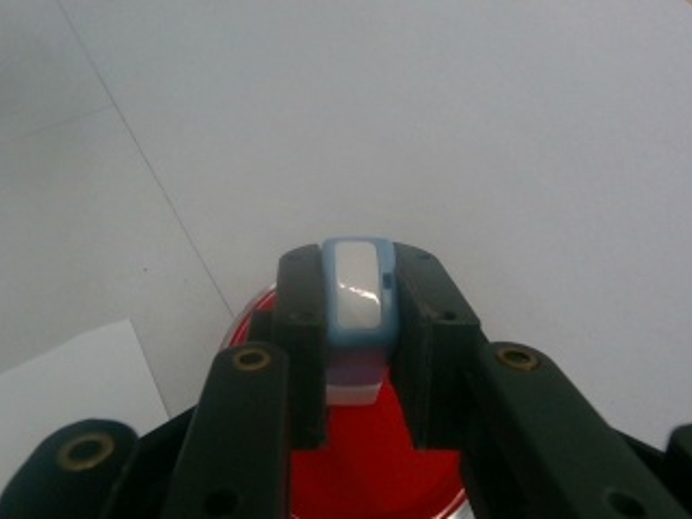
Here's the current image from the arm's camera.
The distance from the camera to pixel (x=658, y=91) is 22.9 centimeters.
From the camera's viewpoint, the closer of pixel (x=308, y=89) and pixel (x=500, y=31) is pixel (x=308, y=89).
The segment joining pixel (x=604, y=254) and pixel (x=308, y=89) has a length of 13.7 centimeters.
